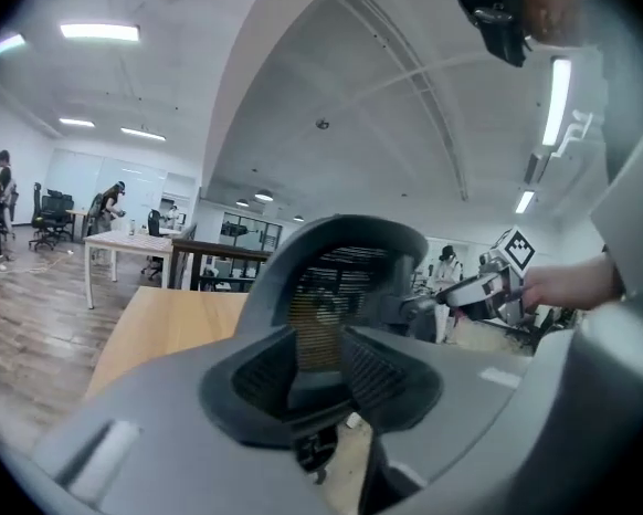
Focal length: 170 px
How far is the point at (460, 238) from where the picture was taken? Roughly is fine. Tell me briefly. The distance from the camera to the point at (460, 238) is 14 feet.
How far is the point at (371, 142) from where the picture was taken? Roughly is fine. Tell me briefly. The distance from the camera to the point at (371, 142) is 10 feet.
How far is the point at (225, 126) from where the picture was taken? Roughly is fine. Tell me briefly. The distance from the camera to the point at (225, 126) is 4 feet.
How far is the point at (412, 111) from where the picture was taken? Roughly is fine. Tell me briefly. The distance from the camera to the point at (412, 111) is 6 feet.
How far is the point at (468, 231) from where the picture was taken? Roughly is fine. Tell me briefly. The distance from the camera to the point at (468, 231) is 13 feet.
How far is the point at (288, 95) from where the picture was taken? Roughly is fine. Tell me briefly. The distance from the camera to the point at (288, 95) is 7 feet.
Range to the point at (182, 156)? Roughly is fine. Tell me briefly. From the lens, the point at (182, 156) is about 11 feet away.
